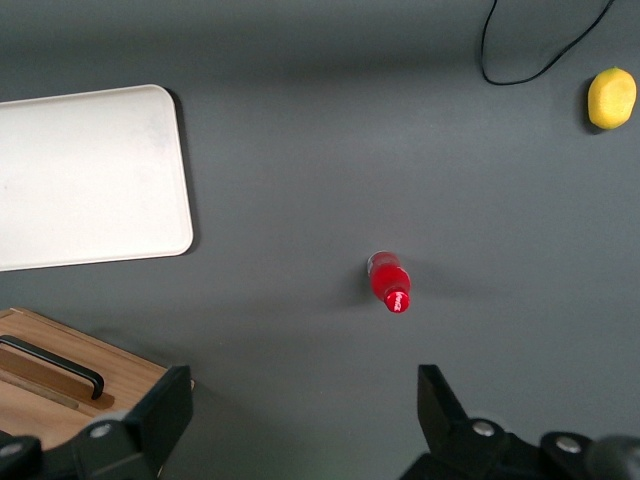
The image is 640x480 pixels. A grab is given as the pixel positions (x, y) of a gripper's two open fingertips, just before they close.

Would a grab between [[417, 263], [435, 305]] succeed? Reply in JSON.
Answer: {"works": false, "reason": "misses"}

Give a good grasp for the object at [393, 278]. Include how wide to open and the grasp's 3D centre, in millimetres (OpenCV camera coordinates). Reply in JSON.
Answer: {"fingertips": [[376, 310], [415, 280]], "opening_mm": 60, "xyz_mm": [88, 69, 479]}

